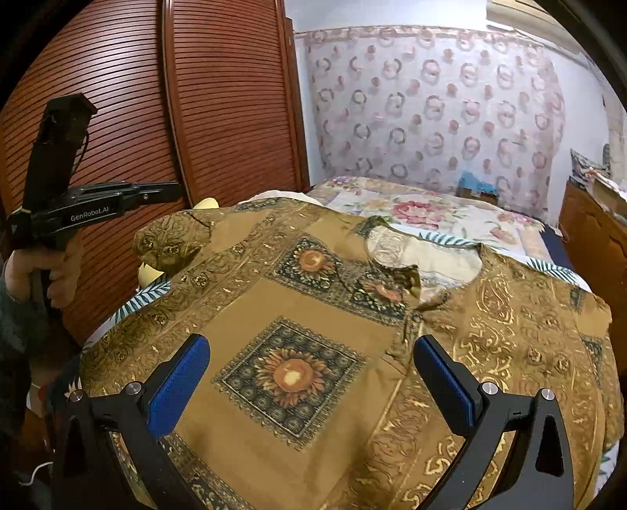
At which pixel can you see the brown patterned shirt, and how far away, in millimetres?
[314, 353], 211 millimeters
quick q: the louvred wardrobe doors seen at [157, 98] under 300 millimeters from the cam?
no
